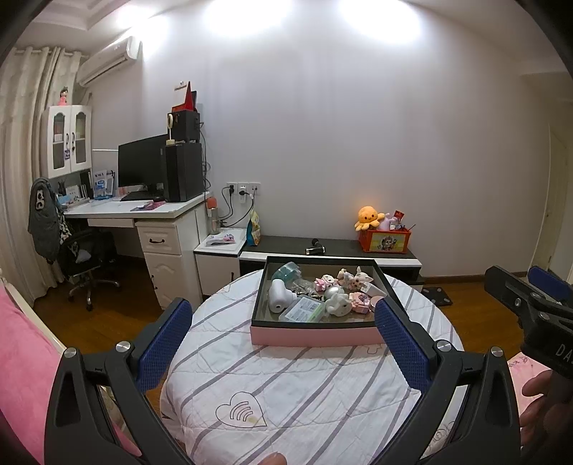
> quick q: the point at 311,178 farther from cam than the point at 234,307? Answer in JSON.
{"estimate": true}
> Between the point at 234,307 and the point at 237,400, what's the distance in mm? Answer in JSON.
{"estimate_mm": 222}
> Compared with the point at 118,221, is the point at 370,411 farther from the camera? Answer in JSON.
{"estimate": false}
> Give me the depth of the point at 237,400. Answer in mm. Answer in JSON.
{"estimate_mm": 244}
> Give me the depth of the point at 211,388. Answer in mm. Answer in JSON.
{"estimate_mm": 259}
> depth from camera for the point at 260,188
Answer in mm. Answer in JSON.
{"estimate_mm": 1539}
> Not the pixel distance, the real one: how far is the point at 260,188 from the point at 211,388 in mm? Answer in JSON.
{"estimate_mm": 1399}
